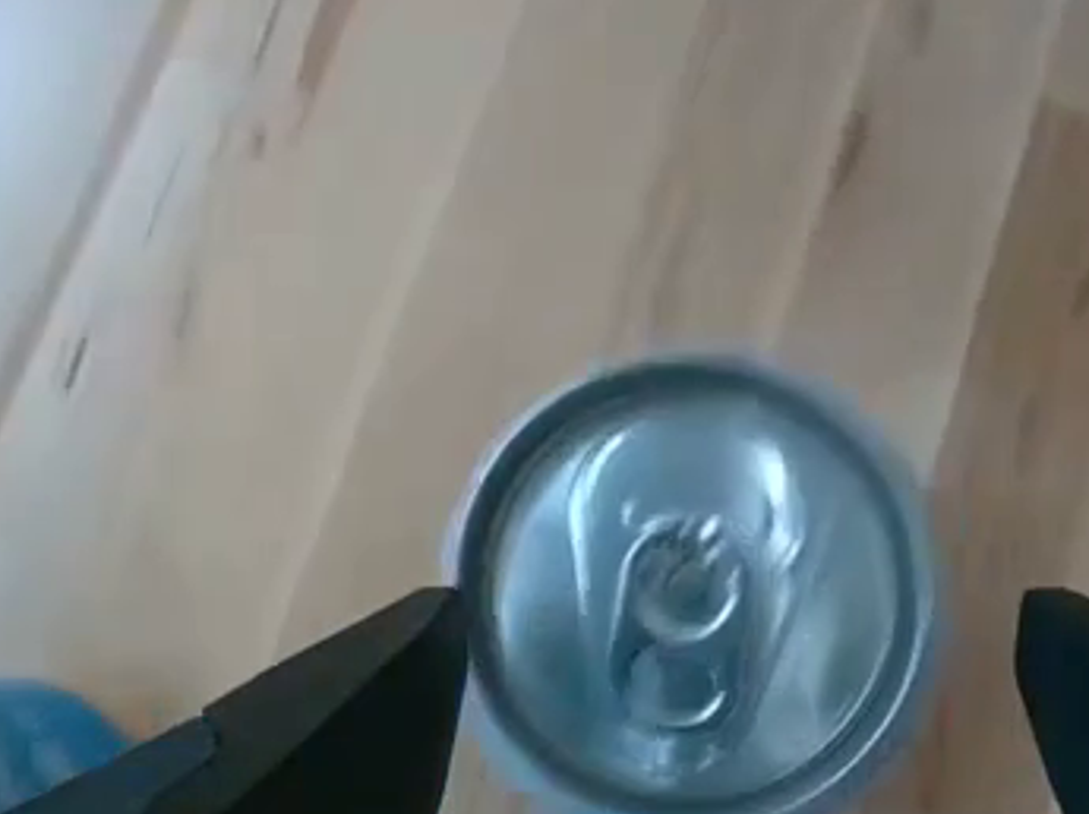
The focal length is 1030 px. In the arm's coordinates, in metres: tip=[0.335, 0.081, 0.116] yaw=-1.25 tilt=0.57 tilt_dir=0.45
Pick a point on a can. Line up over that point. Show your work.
Can: pixel (696, 560)
Spot straight below the gripper: (757, 639)
Error right in the image ~ -0.007 m
Error up in the image ~ 0.009 m
Image right, in the arm's axes = (cos(yaw), sin(yaw)) = (cos(-1.25), sin(-1.25)) = (0.315, -0.949)
Image up, in the arm's axes = (-sin(yaw), cos(yaw)) = (0.949, 0.315)
Move = error right * image right + error up * image up = -0.007 * (0.315, -0.949) + 0.009 * (0.949, 0.315) = (0.006, 0.009) m
Target = tip + move = (0.335, 0.081) + (0.006, 0.009) = (0.341, 0.090) m
Distance to move = sqrt(0.006**2 + 0.009**2) = 0.011 m
Lined up before moving (within 0.02 m)? 0.011 < 0.02, so yes
